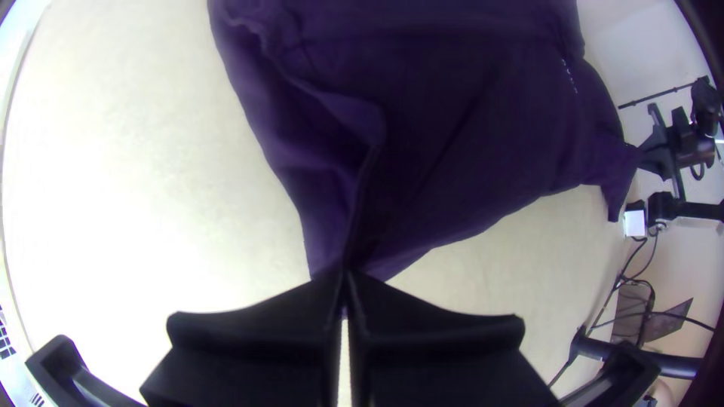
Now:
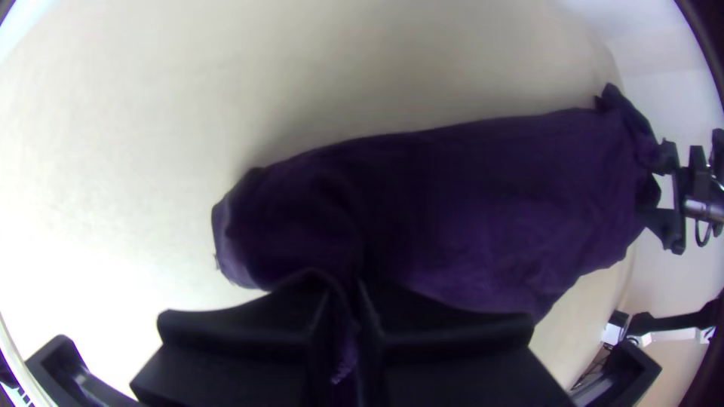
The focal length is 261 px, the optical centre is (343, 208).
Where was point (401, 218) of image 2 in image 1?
out of view
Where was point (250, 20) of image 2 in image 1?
out of view
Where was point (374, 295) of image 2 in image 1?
on the gripper
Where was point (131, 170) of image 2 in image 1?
out of view
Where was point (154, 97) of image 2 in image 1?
out of view
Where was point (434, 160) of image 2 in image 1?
out of view
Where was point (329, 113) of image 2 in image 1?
out of view
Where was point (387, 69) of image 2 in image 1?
out of view
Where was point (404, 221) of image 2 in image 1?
out of view
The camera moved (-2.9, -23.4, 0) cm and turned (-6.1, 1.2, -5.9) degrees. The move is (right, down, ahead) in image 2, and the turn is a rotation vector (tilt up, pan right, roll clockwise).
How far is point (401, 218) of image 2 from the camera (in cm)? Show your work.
In image 1: out of view, so can't triangulate
Depth ~ 13.3 cm
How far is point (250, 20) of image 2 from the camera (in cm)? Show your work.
In image 1: out of view, so can't triangulate
Depth ~ 11.1 cm
